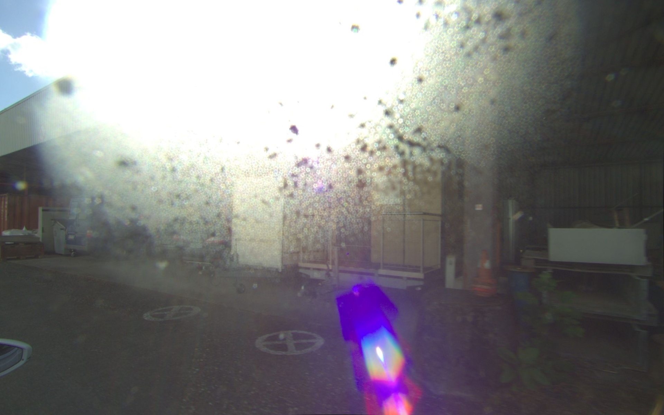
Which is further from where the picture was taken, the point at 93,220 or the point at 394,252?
the point at 93,220

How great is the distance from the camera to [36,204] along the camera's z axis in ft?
53.1

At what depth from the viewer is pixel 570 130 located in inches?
460

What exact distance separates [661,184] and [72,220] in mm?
22632

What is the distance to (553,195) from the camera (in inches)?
612

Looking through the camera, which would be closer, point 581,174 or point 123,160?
point 581,174

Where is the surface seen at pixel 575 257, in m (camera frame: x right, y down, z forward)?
(2.60, 0.45, 3.63)

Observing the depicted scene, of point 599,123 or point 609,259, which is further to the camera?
point 599,123

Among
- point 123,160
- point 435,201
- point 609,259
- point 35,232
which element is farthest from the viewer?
point 123,160

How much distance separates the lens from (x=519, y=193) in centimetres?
1629

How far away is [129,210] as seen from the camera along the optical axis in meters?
12.6

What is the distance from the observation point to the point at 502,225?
4010 millimetres

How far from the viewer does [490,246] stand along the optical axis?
3785mm

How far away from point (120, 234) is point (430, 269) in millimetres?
11439

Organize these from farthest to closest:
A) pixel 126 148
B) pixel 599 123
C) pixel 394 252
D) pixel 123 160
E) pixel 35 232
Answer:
pixel 123 160, pixel 126 148, pixel 35 232, pixel 599 123, pixel 394 252

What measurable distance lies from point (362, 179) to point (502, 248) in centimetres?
341

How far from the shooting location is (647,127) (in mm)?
10907

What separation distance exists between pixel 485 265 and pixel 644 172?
1540 cm

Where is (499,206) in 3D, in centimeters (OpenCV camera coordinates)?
(193, -8, 394)

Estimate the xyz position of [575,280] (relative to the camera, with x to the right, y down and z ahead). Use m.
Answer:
(3.80, 1.00, 5.30)

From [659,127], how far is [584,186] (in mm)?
4400

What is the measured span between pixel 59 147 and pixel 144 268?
13654mm

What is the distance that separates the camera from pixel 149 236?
520 inches
